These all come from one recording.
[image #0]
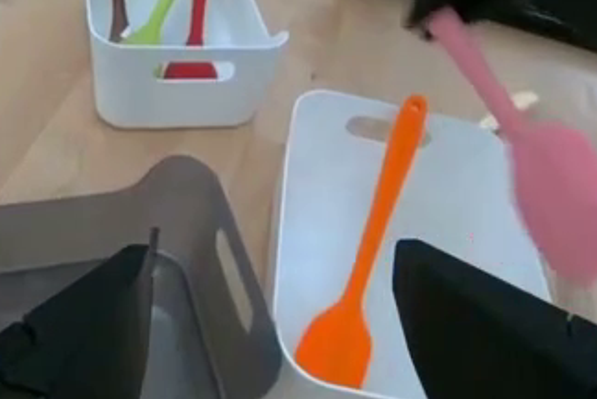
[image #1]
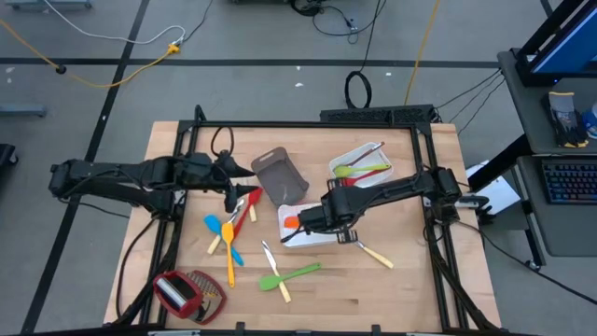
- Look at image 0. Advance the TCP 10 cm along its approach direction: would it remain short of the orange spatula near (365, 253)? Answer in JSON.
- {"value": true}
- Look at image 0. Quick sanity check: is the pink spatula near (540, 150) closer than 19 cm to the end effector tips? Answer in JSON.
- {"value": true}
